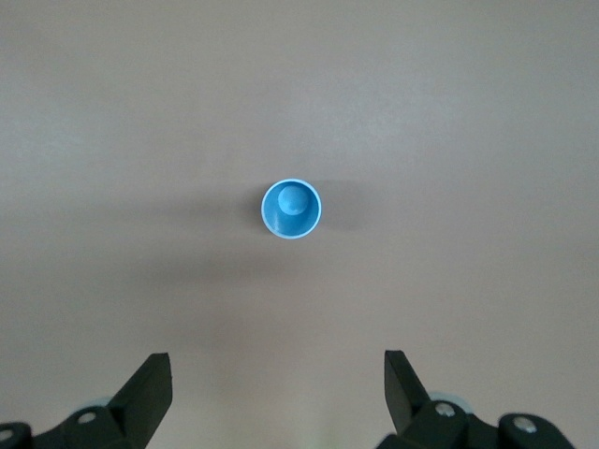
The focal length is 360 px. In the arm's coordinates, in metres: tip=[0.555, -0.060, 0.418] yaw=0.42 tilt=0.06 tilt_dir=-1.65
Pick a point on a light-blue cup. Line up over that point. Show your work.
Light-blue cup: pixel (292, 208)
Going straight down, the gripper lands at: (300, 220)
Gap right in the image: about -0.012 m
Gap up in the image: about 0.017 m
Image right, in the arm's axes = (cos(yaw), sin(yaw)) = (cos(0.42), sin(0.42)) = (0.913, 0.408)
Image up, in the arm's axes = (-sin(yaw), cos(yaw)) = (-0.408, 0.913)
Move = gap right * image right + gap up * image up = -0.012 * (0.913, 0.408) + 0.017 * (-0.408, 0.913) = (-0.018, 0.011) m
Goal = tip + move = (0.555, -0.060) + (-0.018, 0.011) = (0.537, -0.049) m
Distance to move = sqrt((-0.018)^2 + 0.011^2) = 0.021 m
Lined up already (within 0.02 m)? 0.021 >= 0.02, so no
